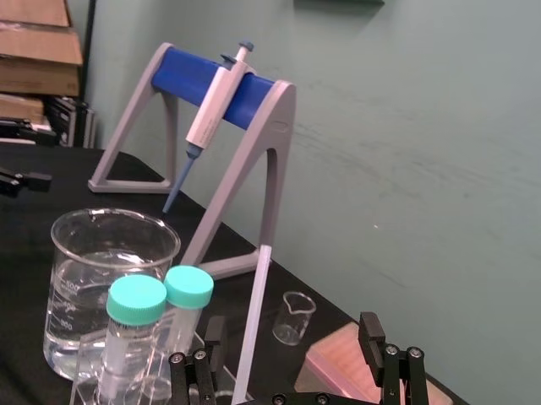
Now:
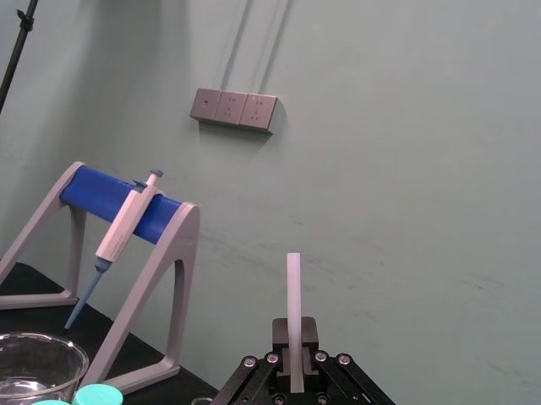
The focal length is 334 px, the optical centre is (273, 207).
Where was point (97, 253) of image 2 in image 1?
[187, 138]
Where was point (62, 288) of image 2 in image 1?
[162, 178]
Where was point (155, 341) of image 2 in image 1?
[248, 234]
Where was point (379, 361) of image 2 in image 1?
[489, 281]
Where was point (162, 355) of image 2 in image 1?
[254, 247]
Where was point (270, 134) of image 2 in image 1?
[382, 4]
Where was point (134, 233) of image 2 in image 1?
[224, 118]
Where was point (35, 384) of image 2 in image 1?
[135, 257]
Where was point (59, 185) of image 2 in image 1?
[150, 69]
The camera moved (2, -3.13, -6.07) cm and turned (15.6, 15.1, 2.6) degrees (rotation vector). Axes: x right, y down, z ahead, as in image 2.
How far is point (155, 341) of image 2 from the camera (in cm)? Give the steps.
Match in image 1: (248, 234)
Lens distortion: small
With the camera's turn undone = (248, 234) rotated by (-15.6, -15.1, -2.6) degrees = (154, 339)
Disparity in y = 339 - 341 = -2 px, too small to triangulate
Estimated depth ~ 92.8 cm
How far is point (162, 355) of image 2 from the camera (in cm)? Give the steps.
Match in image 1: (254, 247)
Lens distortion: small
With the camera's turn undone = (254, 247) rotated by (-15.6, -15.1, -2.6) degrees = (161, 354)
Disparity in x = 161 - 162 = -1 px, too small to triangulate
Estimated depth ~ 56.5 cm
